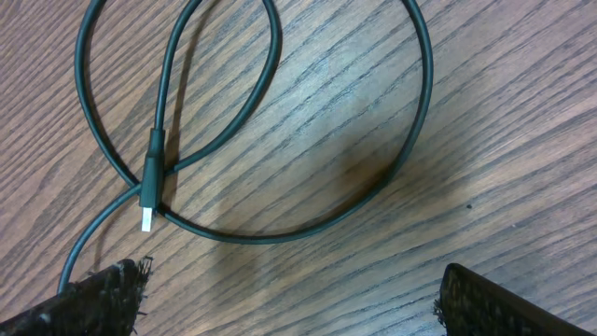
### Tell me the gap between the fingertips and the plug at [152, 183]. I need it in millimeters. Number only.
90

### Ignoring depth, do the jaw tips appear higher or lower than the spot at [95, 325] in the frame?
higher

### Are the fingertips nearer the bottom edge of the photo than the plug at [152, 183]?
yes

